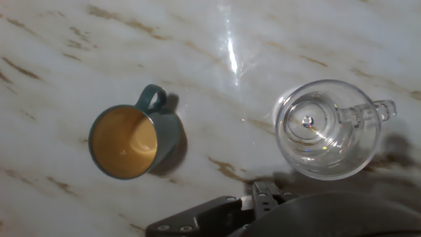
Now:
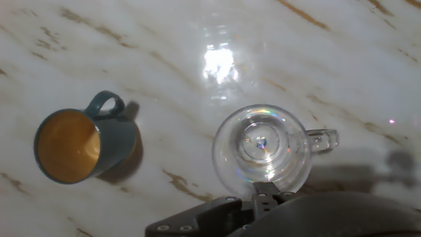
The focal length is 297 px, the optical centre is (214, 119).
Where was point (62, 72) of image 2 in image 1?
[97, 70]
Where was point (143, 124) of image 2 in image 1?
[184, 115]
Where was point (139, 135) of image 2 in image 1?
[181, 126]
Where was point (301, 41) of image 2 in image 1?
[340, 15]
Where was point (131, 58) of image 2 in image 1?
[165, 50]
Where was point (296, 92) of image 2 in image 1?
[338, 67]
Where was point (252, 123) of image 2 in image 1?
[297, 103]
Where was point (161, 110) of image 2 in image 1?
[201, 100]
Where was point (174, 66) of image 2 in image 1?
[210, 54]
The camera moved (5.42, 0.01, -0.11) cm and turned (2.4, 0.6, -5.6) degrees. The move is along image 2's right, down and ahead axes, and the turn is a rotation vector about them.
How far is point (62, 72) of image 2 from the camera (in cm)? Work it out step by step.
Same point in image 1: (97, 70)
Lens distortion: small
With the camera's turn undone = (97, 70) rotated by (-2.4, -0.6, 5.6) degrees = (99, 71)
Shift in x = 99 - 62 = 37 px
Pixels from centre = 99 - 214 = -115 px
Depth = (focal length × move right - pixels from centre × move ahead) / shift = (297 × 5.42 - (-115) × (-0.11)) / 37 = (1609.74 - 12.65) / 37 = 1597.09 / 37 = 43.2 cm
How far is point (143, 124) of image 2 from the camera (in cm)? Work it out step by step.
Same point in image 1: (184, 115)
Lens distortion: small
With the camera's turn undone = (184, 115) rotated by (-2.4, -0.6, 5.6) degrees = (181, 124)
Shift in x = 181 - 143 = 38 px
Pixels from centre = 181 - 214 = -33 px
Depth = (focal length × move right - pixels from centre × move ahead) / shift = (297 × 5.42 - (-33) × (-0.11)) / 38 = (1609.74 - 3.63) / 38 = 1606.11 / 38 = 42.3 cm
